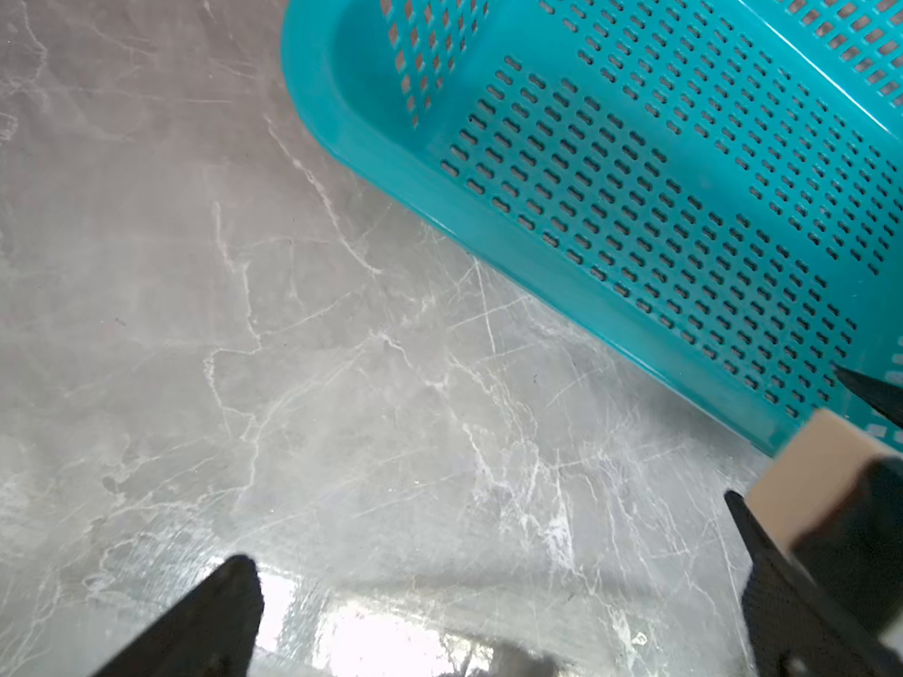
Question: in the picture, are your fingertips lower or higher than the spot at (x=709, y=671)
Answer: Higher.

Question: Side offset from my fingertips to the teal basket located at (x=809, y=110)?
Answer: Right by 7.2 inches.

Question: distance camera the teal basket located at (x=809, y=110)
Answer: About 12.0 inches.

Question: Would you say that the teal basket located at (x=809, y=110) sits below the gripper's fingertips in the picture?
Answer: No.

